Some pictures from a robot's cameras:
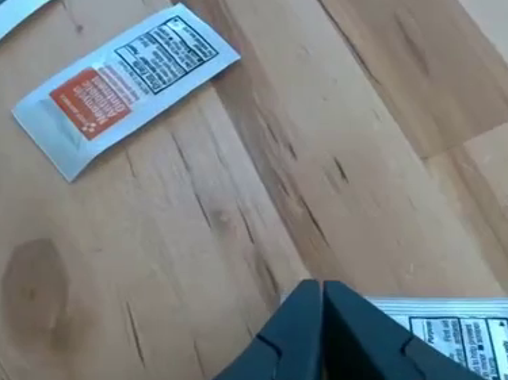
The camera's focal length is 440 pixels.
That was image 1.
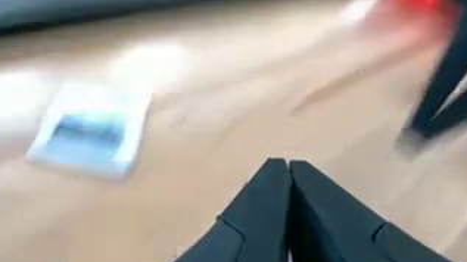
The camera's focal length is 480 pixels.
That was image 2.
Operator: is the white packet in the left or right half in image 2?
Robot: Left
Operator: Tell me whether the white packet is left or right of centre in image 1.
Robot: Left
